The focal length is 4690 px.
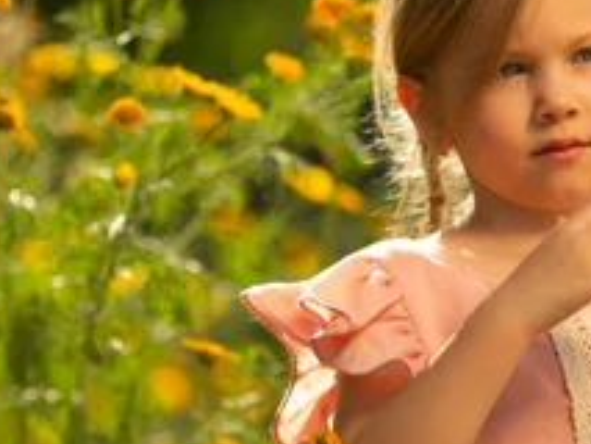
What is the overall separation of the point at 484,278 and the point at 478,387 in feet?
1.13

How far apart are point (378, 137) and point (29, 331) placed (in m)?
0.58

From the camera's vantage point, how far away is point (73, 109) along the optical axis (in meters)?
6.09

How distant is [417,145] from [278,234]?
161 cm

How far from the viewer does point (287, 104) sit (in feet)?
18.0

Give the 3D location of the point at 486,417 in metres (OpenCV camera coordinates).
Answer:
(0.17, 0.17, 4.10)

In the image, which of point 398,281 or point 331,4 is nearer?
point 398,281

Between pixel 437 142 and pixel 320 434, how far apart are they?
1.60 feet

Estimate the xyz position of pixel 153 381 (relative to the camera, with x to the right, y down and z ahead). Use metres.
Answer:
(-0.21, 0.24, 6.93)

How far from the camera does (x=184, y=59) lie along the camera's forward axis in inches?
543

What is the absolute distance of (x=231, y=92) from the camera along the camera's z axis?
17.1 ft

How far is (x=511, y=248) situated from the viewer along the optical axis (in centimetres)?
428

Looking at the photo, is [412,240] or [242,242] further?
[242,242]

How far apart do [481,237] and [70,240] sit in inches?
52.2

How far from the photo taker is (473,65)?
13.7 feet

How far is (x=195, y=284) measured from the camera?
18.6 ft

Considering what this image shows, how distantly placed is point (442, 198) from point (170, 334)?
122 centimetres

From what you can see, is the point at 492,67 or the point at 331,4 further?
the point at 331,4

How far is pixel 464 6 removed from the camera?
165 inches

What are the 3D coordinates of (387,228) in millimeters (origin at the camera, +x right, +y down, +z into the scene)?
(93, 7, 4778)

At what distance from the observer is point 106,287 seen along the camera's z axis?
213 inches
